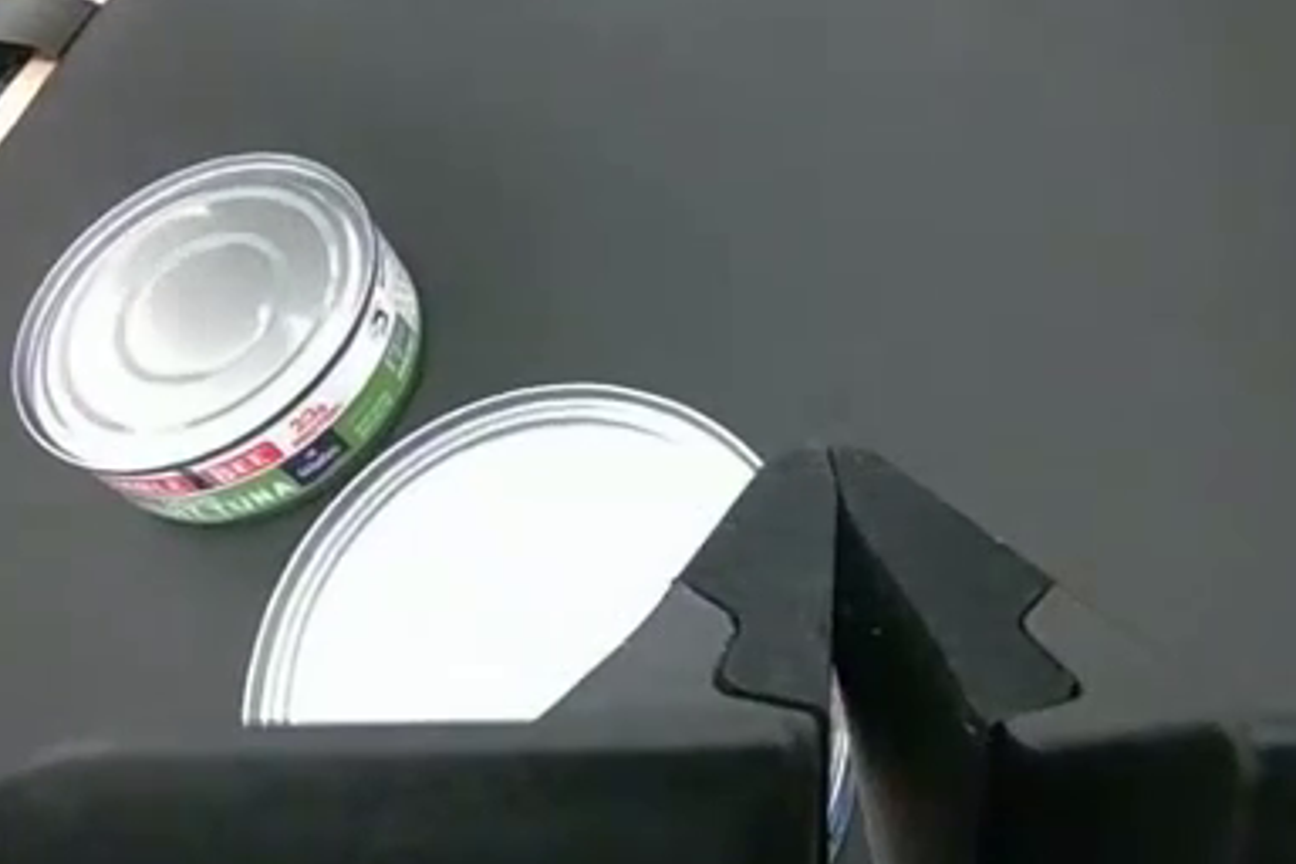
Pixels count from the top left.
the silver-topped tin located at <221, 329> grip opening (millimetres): 82
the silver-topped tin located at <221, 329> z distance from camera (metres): 0.242
